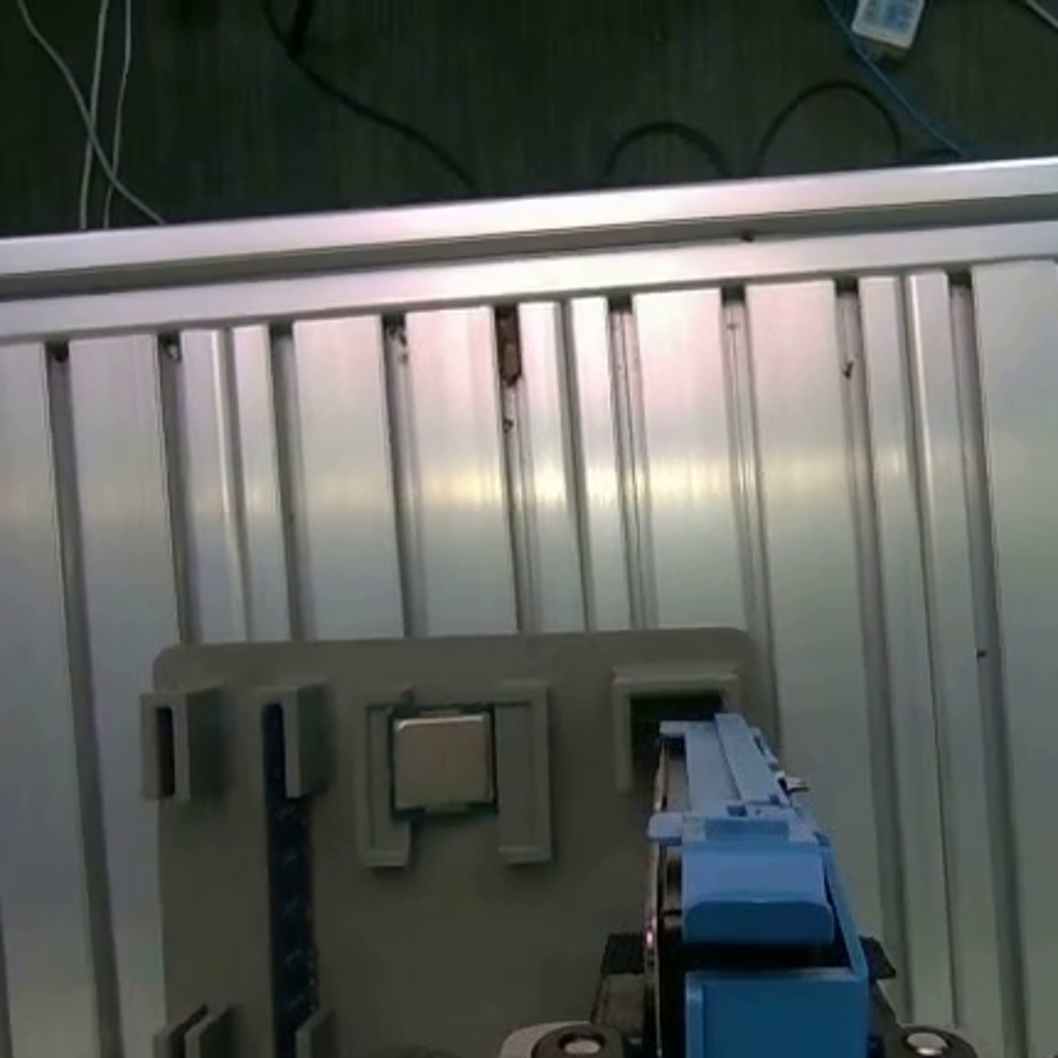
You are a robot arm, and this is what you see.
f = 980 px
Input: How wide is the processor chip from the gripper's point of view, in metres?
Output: 0.033m
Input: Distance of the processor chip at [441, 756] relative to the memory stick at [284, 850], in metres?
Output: 0.060m
